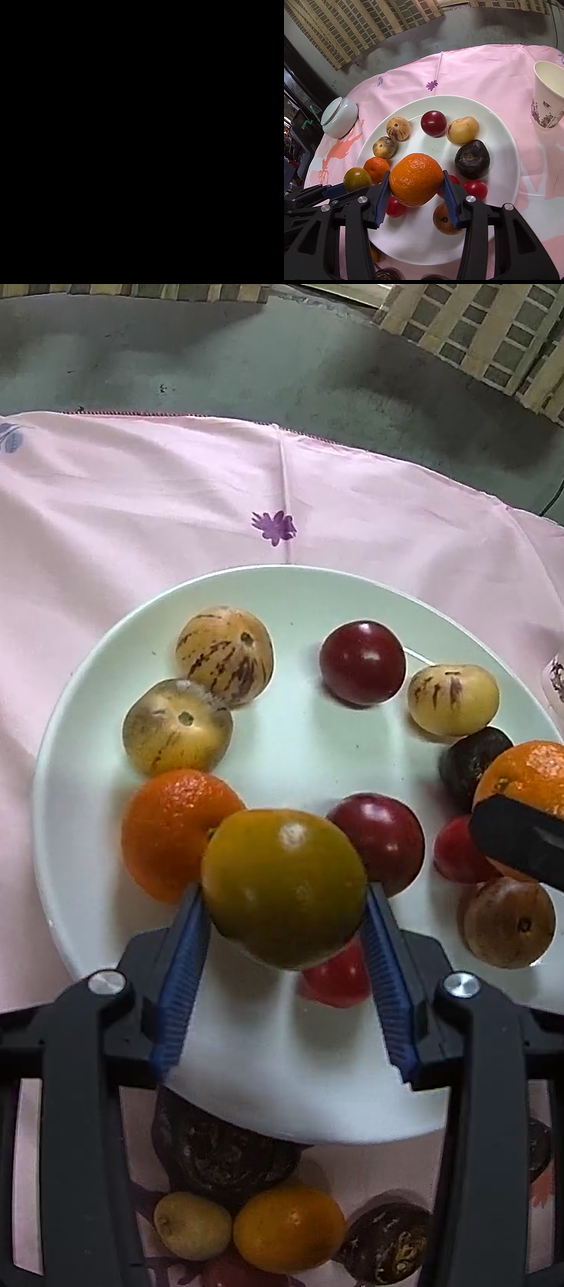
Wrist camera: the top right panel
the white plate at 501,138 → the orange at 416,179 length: 12.4 centimetres
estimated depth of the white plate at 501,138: 15.1 centimetres
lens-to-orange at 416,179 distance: 9.3 centimetres
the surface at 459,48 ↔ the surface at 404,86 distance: 63.7 centimetres
